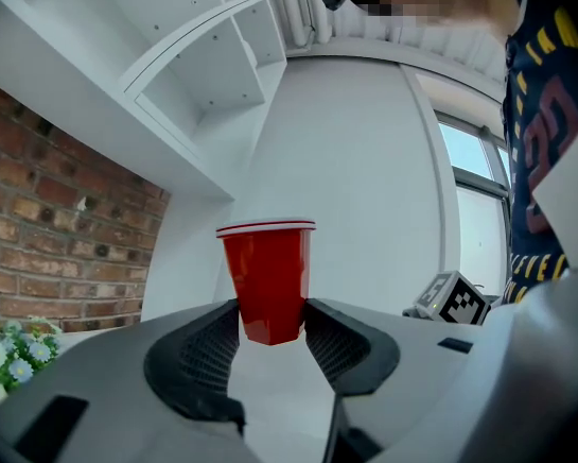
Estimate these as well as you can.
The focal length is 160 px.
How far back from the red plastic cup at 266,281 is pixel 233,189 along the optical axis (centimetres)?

about 26 cm

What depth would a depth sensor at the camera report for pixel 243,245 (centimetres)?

about 9 cm

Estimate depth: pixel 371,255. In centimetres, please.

about 59 cm

